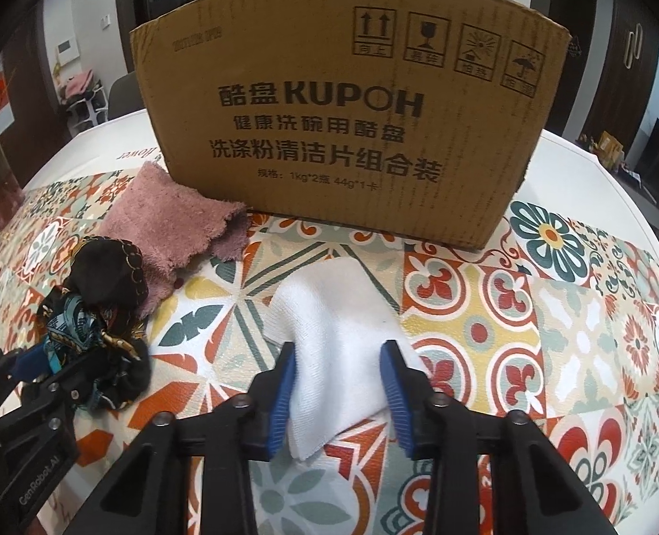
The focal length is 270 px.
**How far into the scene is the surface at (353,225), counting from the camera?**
It's roughly 18.0cm from the lens.

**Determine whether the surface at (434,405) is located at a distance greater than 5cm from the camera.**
yes

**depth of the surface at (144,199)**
I'd estimate 15.5cm.

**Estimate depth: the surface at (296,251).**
Looks like 16.7cm.

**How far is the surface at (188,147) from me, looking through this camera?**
It's about 14.7cm away.

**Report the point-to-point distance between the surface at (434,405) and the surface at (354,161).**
About 11.8cm, straight-line.

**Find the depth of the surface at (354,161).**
13.4cm from the camera.

